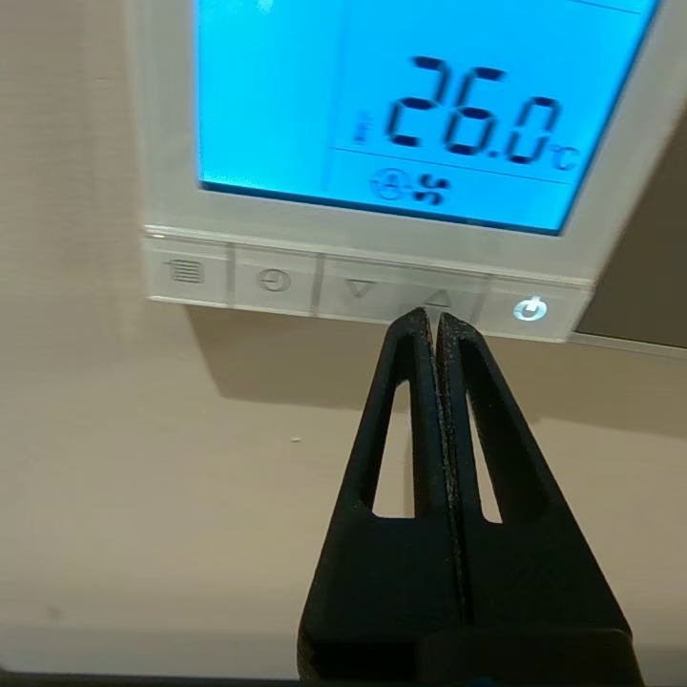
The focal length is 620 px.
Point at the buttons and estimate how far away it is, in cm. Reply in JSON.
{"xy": [274, 281], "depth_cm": 11.6}
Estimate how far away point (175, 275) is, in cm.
11.3
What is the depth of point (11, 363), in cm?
15.0
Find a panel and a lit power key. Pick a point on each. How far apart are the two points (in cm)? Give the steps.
Panel: at (164, 143), depth ≈ 9.7 cm
Lit power key: at (530, 309), depth ≈ 12.3 cm
Offset across the image ≈ 6.8 cm
Depth offset = 12.3 − 9.7 = 2.6 cm
Straight-line distance = √(offset across the image² + depth offset²) = √(6.8² + 2.6²) = 7.3 cm
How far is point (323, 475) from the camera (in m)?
0.187
